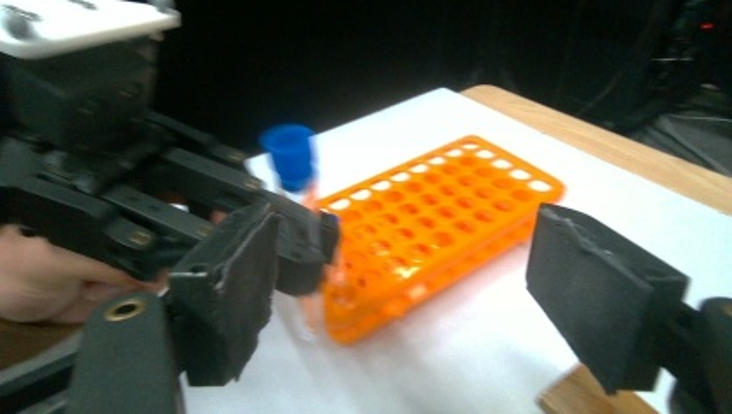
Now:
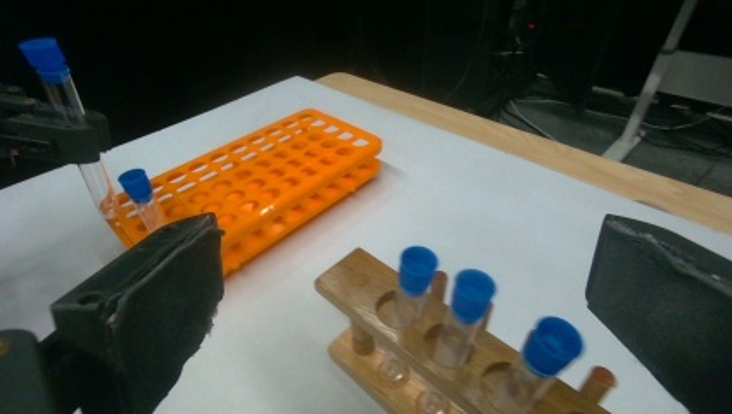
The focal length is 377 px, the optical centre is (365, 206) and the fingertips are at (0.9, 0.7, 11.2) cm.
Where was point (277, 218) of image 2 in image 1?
[448, 268]
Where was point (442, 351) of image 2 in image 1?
out of view
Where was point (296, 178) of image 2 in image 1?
[468, 223]
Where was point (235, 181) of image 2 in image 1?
[401, 217]
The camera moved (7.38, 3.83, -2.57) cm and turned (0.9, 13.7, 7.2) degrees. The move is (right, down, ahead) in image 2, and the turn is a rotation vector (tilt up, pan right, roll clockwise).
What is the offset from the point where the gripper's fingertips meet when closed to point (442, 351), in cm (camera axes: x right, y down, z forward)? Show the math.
Match in image 1: out of view, so can't triangulate
Estimated depth ≈ 16.8 cm
Right of the camera = (x - centre x) * depth / focal length = (442 - 365) * 16.8 / 377 = 3.4 cm
Down from the camera = (y - centre y) * depth / focal length = (351 - 206) * 16.8 / 377 = 6.5 cm
Offset = (right, down, depth) - fingertips = (3.4, 6.5, 16.8) - (0.9, 0.7, 11.2) = (2.5, 5.8, 5.6) cm
Between the fingers? no
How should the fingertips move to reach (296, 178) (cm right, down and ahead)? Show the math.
Match in image 1: (468, 223)
Lens distortion: small
Without the rotation = (468, 223) rotated by (-0.9, -13.7, -7.2) degrees = (377, 221)
Shift in x = 377 - 296 = 81 px
Pixels from centre = 377 - 365 = 12 px
Depth = (focal length * move right - pixels from centre * move ahead) / shift = (377 * 7.38 - 12 * (-2.57)) / 81 = (2782.26 - (-30.84)) / 81 = 2813.1 / 81 = 34.7 cm
Right of the camera = (x - centre x) * depth / focal length = (296 - 365) * 34.7 / 377 = -6.4 cm
Down from the camera = (y - centre y) * depth / focal length = (178 - 206) * 34.7 / 377 = -2.6 cm
Offset = (right, down, depth) - fingertips = (-6.4, -2.6, 34.7) - (0.9, 0.7, 11.2) = (-7.3, -3.3, 23.5) cm
Between the fingers? no
